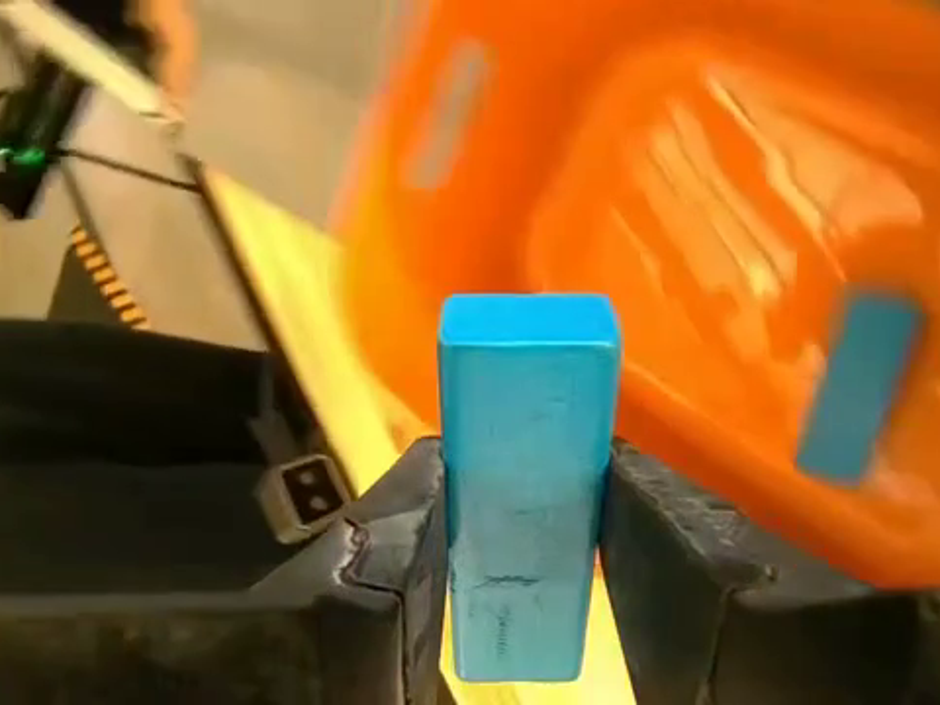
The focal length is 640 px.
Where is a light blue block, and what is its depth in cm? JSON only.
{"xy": [868, 359], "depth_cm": 25.1}
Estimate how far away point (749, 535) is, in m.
0.069
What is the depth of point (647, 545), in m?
0.076
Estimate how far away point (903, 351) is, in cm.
24.4
